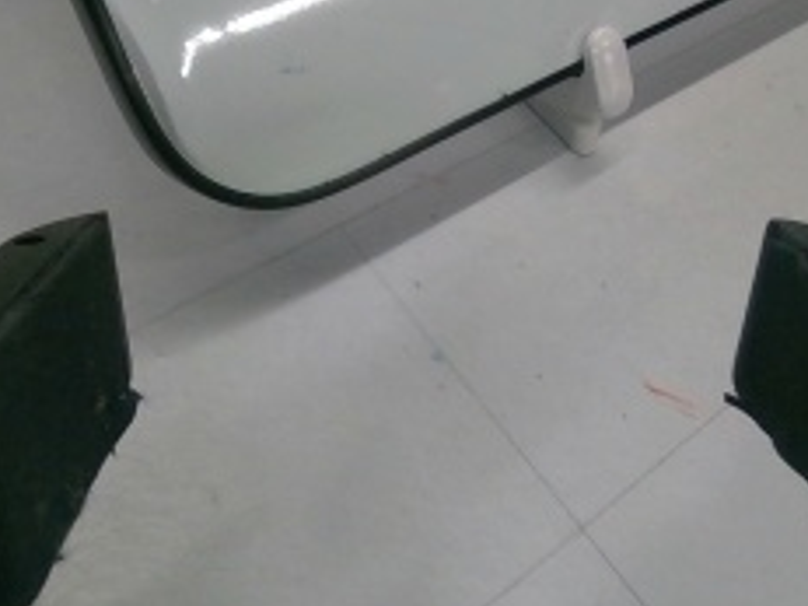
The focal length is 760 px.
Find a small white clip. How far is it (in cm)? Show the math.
Pixel: (582, 103)
Opposite edges: (554, 132), (625, 55)
Span in the image = sqrt((625 - 554)**2 + (132 - 55)**2) = 105 px
Physical span ~ 2.9 cm
Distance from the camera = focal length * physical span / span in the image = 760 * 2.9 / 105 = 21.0 cm
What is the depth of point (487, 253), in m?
0.19
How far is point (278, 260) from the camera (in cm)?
18.4
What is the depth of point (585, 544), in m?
0.16
